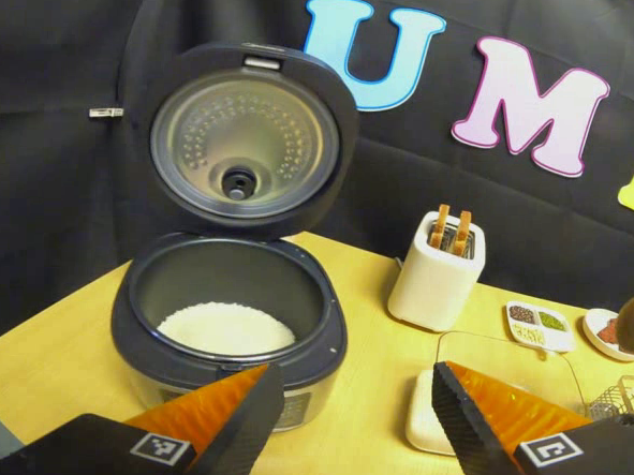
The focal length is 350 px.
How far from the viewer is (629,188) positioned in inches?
21.44

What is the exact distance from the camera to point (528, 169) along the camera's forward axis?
2.053 feet

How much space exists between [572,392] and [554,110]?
0.63m

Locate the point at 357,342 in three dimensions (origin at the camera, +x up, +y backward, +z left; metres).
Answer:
(-0.183, -0.499, -0.059)

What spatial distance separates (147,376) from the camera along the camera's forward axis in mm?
232

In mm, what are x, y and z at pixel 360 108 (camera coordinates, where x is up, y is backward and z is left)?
(317, -692, -91)

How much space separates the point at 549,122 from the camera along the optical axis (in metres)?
0.57

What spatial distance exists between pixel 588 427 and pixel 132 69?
107.2cm

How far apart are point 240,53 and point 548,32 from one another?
2.267 ft

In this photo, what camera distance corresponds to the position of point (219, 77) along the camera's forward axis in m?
0.28

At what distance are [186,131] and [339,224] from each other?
52.4 cm

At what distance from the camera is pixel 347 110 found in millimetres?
307

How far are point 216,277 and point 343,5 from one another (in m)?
0.70

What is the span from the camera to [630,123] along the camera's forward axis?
1.613ft

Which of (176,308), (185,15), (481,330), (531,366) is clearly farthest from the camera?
(185,15)

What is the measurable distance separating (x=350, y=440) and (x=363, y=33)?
832 mm

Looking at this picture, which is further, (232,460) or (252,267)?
(252,267)

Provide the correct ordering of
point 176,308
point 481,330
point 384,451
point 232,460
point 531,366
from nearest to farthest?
point 232,460, point 384,451, point 176,308, point 531,366, point 481,330

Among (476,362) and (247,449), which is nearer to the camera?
(247,449)

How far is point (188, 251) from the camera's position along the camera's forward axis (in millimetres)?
381

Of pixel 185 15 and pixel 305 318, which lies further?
pixel 185 15

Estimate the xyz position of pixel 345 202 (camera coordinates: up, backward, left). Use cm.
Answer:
(9.2, -78.2, -6.6)

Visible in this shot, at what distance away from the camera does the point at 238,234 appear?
41.0 cm
